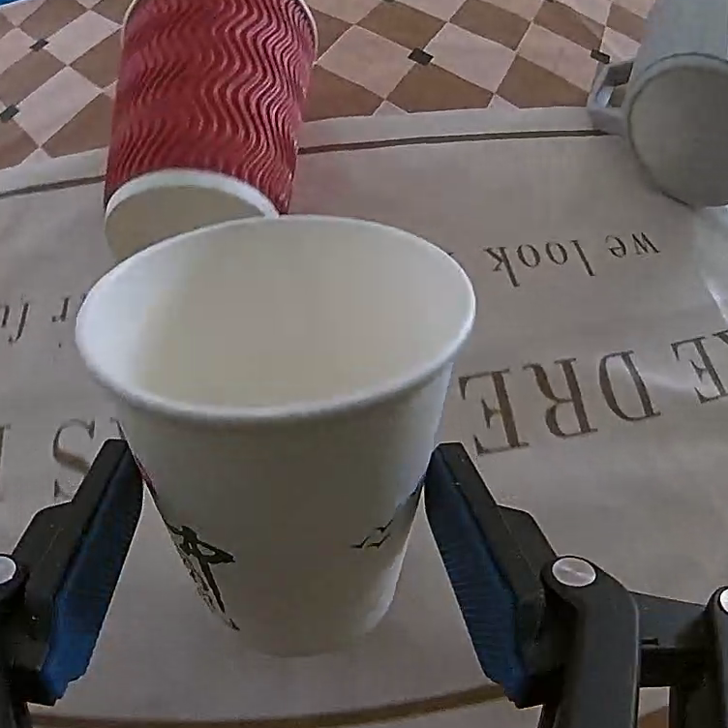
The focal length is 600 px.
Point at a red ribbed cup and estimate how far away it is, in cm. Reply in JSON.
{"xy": [219, 46], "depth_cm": 20.0}
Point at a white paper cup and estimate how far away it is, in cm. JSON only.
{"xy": [257, 427], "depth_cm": 7.5}
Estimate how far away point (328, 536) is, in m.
0.094
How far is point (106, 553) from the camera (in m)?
0.086
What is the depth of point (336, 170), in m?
0.261
